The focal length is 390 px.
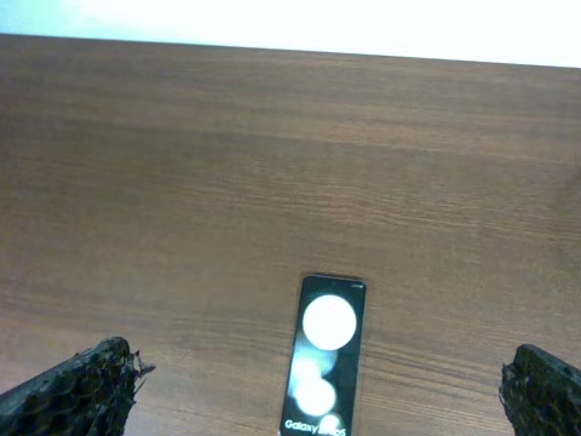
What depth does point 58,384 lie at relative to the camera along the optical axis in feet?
0.242

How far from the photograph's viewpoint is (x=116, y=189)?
53.5 cm

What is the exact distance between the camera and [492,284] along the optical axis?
1.332 ft

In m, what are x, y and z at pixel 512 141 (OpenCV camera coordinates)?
(0.276, -0.095, 0.463)

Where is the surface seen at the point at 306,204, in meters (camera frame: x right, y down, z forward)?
(0.021, -0.017, 0.480)

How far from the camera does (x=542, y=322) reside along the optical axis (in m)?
0.383

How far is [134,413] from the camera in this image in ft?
1.390

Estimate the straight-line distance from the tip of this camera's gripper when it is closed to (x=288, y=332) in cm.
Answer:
34.4

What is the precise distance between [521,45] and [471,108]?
4.02 inches

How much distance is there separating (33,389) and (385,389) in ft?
1.232

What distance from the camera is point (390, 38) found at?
0.516 metres

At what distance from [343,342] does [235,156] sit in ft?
0.888

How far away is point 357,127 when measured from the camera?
20.00 inches

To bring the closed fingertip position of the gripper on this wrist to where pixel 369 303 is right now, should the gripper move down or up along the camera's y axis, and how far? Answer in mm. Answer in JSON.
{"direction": "down", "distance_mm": 58}

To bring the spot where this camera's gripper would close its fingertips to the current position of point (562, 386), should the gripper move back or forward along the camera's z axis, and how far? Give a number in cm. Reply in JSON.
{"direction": "back", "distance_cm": 2.4}

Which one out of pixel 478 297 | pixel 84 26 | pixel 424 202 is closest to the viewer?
pixel 478 297

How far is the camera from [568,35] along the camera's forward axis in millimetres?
448

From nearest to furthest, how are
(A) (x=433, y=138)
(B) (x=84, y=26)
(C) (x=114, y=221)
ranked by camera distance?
1. (A) (x=433, y=138)
2. (C) (x=114, y=221)
3. (B) (x=84, y=26)

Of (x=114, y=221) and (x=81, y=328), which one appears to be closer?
(x=81, y=328)

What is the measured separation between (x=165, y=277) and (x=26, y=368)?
17.8 centimetres

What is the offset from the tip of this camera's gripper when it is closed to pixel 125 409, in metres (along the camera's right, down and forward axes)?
(-0.047, 0.011, 0.001)

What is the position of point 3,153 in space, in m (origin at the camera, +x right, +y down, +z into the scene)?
(-0.407, -0.092, 0.592)

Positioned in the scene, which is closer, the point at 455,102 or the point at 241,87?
the point at 455,102

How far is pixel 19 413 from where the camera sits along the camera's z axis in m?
0.065

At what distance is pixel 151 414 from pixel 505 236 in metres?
0.426

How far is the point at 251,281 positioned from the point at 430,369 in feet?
0.703
